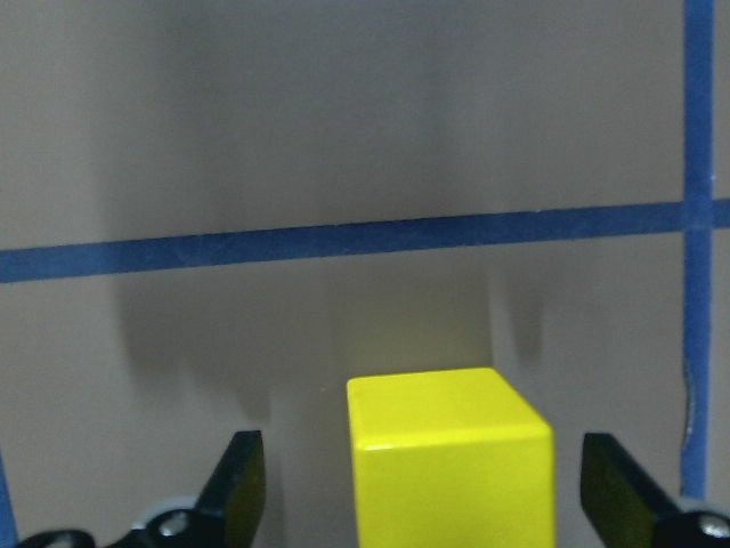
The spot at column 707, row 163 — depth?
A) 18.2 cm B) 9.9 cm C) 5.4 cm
A
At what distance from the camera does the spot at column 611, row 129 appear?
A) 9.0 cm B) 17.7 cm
B
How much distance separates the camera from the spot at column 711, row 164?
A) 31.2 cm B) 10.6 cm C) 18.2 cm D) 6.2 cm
C
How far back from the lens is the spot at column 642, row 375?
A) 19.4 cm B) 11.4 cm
A
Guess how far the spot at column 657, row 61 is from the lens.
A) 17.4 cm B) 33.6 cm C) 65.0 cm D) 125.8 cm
A
